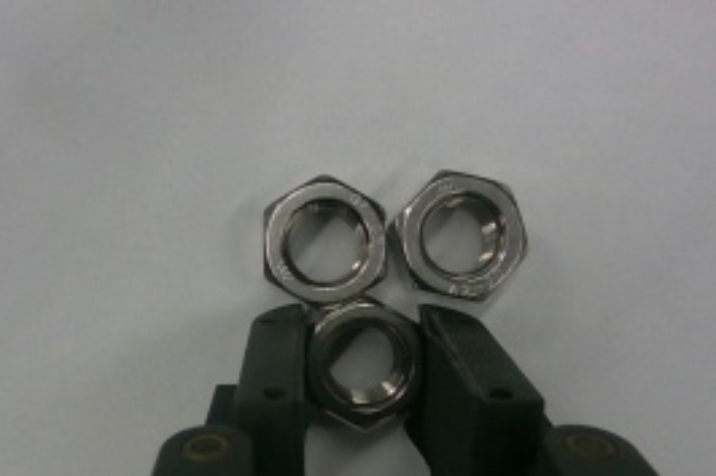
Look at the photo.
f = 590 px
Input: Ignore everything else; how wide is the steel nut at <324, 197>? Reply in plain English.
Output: The real width of the steel nut at <324, 197> is roughly 0.8in.
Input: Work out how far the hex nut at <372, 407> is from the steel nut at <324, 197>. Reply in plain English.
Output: The straight-line distance between the hex nut at <372, 407> and the steel nut at <324, 197> is 1.4in.
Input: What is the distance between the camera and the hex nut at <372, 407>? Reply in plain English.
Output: The distance between the lens and the hex nut at <372, 407> is 3.6in.
